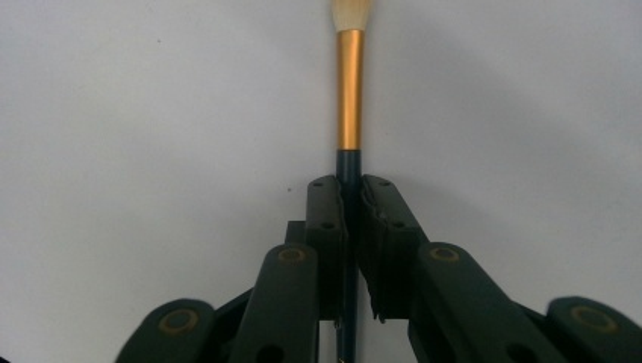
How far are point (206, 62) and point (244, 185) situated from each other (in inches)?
1.61

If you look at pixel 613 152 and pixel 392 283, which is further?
pixel 613 152

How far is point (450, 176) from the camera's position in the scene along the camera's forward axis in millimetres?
107

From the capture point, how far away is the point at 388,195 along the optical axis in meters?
0.082

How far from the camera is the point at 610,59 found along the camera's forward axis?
0.327 feet

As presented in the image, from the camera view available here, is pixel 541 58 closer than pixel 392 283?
No

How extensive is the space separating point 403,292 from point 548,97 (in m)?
0.079

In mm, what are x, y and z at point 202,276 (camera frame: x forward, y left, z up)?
(116, 42, -34)

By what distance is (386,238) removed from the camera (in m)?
0.071

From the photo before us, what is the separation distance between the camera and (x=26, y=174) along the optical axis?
11.2 cm

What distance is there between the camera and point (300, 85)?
4.10 inches

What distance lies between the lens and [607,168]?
0.105 metres

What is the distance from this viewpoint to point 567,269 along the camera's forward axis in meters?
0.112

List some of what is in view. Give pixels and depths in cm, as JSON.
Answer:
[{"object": "brush", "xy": [349, 83], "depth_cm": 9.5}]

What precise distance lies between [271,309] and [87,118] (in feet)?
0.319

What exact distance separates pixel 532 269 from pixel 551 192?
2.7 centimetres

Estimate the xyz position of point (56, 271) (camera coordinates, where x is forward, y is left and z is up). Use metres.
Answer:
(0.117, 0.095, -0.033)
